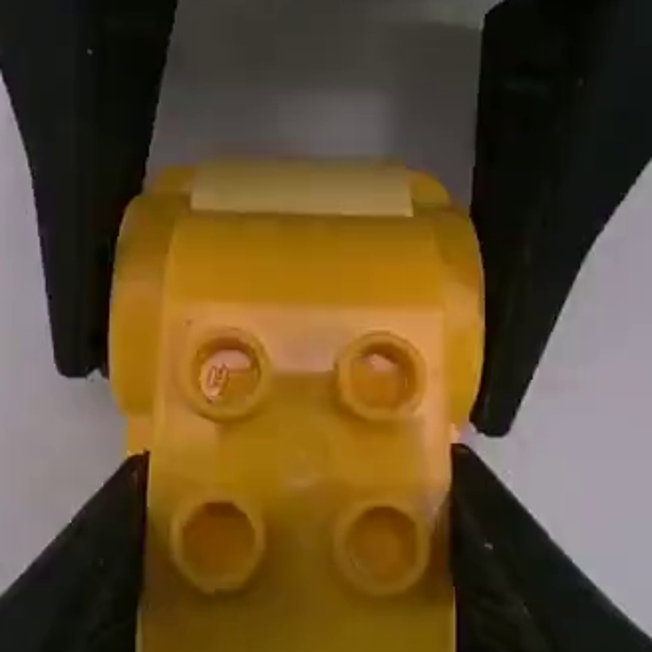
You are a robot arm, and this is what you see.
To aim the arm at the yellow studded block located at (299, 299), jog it 0 millimeters to the left and 25 millimeters up.
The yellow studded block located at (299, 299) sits 88 millimeters from the camera.
